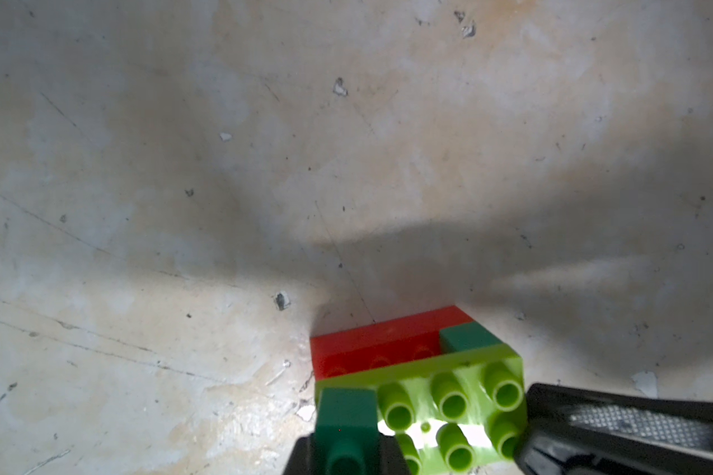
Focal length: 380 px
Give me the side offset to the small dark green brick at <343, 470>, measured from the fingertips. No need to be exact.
left 2 millimetres
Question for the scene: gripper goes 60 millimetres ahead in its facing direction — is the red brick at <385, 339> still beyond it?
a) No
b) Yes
a)
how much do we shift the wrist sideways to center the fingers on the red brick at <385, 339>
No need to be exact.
right 12 millimetres
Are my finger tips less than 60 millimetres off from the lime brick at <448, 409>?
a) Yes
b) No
a)
